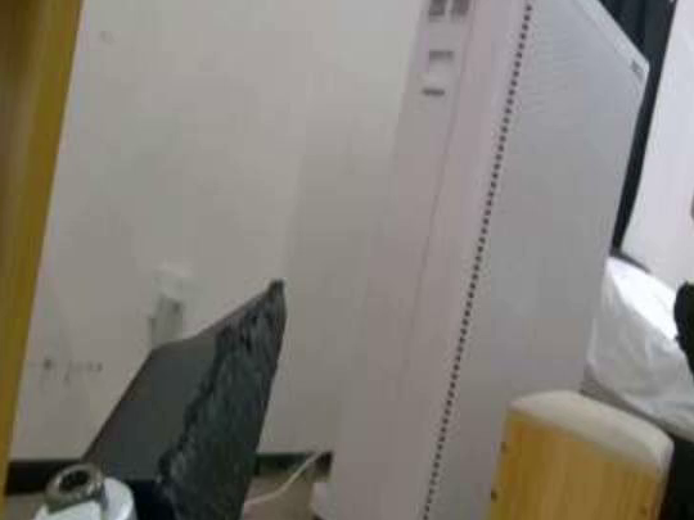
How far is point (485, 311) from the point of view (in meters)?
1.19

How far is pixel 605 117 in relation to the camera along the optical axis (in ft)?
4.46

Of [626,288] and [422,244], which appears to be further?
[626,288]

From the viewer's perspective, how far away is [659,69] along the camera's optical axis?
2.87 m

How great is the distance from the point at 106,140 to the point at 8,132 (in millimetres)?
767

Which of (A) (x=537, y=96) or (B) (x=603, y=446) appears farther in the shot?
(A) (x=537, y=96)

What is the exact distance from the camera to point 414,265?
125.3cm

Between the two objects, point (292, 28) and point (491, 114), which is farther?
point (292, 28)

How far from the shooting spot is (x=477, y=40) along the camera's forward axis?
1.19 meters

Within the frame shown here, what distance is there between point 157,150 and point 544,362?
90.1 centimetres

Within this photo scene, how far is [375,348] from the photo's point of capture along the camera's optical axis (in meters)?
1.30

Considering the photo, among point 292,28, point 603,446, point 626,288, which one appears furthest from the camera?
point 626,288

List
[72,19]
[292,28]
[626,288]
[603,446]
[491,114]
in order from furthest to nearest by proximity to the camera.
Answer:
[626,288] > [292,28] > [491,114] > [603,446] > [72,19]

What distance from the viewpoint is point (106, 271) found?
1.35 metres

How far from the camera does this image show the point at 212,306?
1502mm

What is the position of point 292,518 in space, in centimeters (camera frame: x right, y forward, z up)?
(-12.5, 148.1, -46.1)

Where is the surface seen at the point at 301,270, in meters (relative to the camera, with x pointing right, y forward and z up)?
(-0.110, 1.659, -0.022)

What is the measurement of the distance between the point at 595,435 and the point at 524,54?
0.56 m

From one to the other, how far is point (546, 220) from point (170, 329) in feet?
2.75

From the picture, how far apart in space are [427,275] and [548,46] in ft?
1.33

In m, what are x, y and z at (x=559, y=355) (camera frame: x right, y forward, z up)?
(0.499, 1.398, -0.165)

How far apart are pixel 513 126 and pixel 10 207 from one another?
85.8 centimetres

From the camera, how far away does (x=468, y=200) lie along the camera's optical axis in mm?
1173
